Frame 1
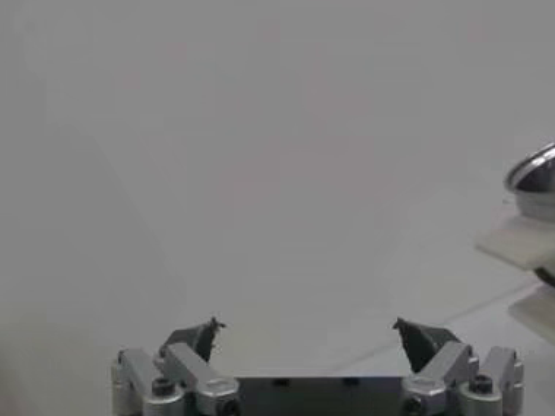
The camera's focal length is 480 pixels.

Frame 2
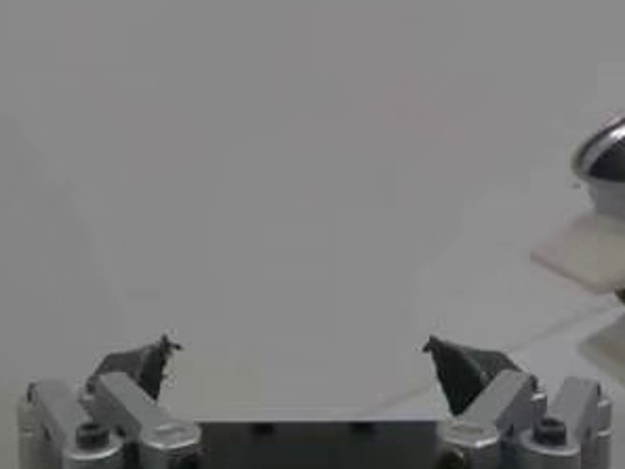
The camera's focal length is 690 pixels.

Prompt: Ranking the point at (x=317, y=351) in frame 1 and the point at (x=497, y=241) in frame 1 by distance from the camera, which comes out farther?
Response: the point at (x=317, y=351) in frame 1

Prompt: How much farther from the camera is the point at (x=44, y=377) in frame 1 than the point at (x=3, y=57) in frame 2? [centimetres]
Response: 9.0 cm

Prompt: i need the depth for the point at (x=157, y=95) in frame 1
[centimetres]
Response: approximately 61.3 cm

